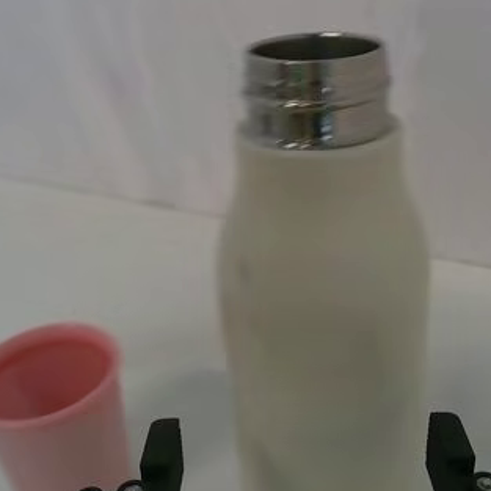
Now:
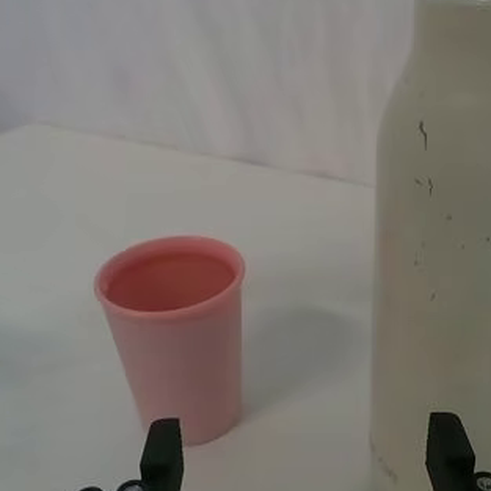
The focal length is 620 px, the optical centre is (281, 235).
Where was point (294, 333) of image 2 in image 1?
[187, 400]
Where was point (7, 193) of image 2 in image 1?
out of view
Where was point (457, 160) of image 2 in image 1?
[284, 295]
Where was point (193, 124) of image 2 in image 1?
[92, 168]
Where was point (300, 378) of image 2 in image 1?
[190, 452]
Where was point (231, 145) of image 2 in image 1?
[132, 188]
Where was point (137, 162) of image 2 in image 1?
[36, 208]
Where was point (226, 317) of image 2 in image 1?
[99, 415]
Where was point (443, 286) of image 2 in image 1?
[286, 404]
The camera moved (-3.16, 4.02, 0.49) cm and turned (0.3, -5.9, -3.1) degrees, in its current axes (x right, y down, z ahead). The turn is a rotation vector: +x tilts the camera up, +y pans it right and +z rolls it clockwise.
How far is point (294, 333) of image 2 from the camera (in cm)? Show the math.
In image 1: (187, 400)
Lens distortion: small
With the camera's turn undone = (187, 400) rotated by (-0.3, 5.9, 3.1) degrees = (243, 398)
Parallax in y = 398 - 333 = 65 px
Pixels from centre = 398 - 235 = 163 px
Depth = (focal length · move down - pixels from centre · move ahead) / parallax = (620 · 4.02 - 163 · 0.49) / 65 = (2492.4 - 79.87) / 65 = 2412.53 / 65 = 37.1 cm
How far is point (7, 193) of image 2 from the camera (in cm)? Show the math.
In image 1: out of view, so can't triangulate
Depth ≈ 59.1 cm
